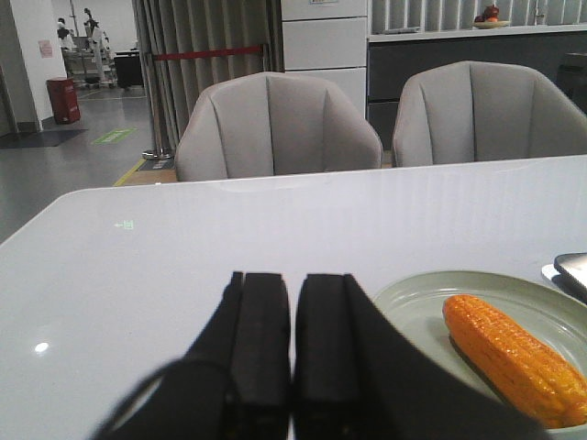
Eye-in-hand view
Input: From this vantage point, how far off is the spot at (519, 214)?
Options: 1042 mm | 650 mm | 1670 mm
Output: 650 mm
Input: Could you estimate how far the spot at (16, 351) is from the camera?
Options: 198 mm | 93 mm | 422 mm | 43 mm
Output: 422 mm
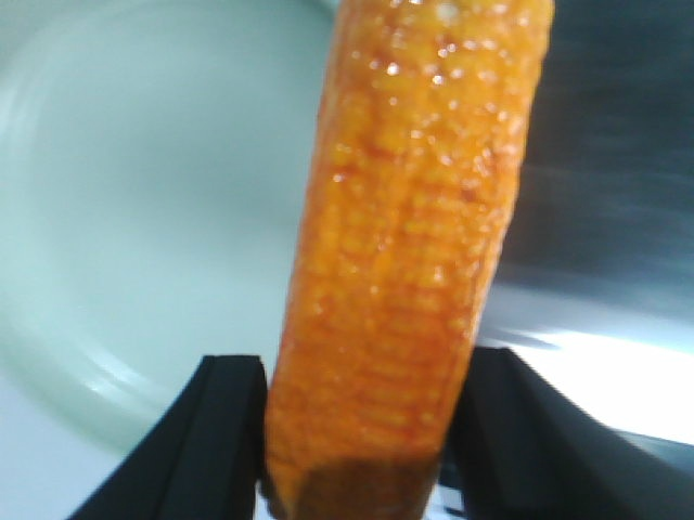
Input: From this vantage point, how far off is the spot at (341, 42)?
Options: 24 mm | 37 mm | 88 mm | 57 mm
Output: 88 mm
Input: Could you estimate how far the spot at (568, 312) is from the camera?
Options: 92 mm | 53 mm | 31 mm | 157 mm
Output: 157 mm
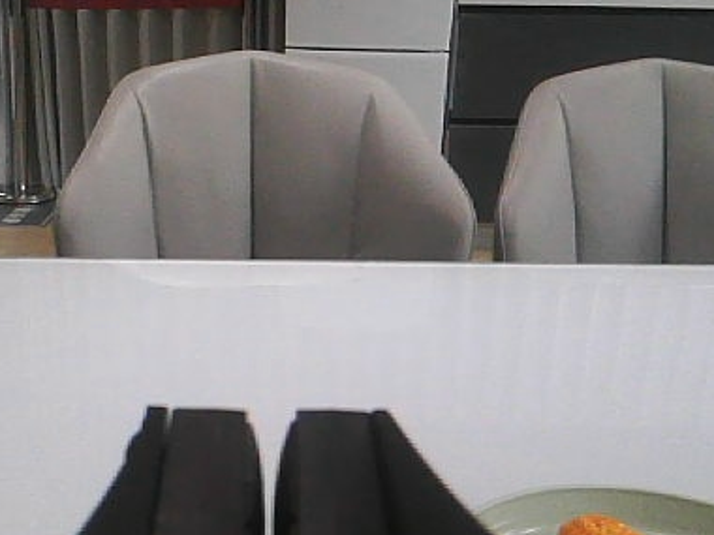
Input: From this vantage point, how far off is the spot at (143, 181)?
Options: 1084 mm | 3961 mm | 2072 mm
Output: 1084 mm
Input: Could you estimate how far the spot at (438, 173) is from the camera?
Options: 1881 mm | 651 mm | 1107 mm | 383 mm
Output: 1107 mm
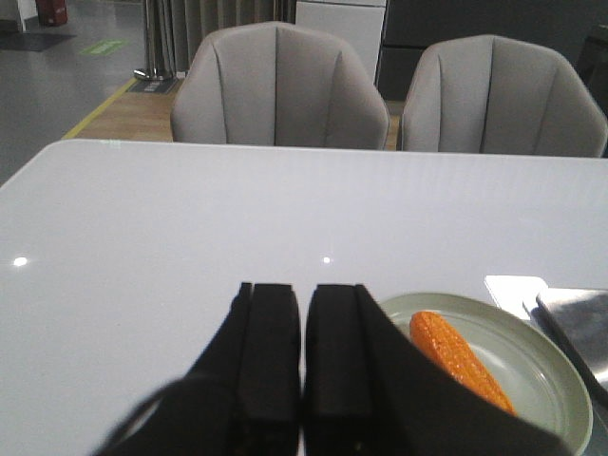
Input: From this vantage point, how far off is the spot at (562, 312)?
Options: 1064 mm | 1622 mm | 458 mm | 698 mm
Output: 458 mm
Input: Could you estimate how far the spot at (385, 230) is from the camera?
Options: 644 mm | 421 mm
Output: 644 mm
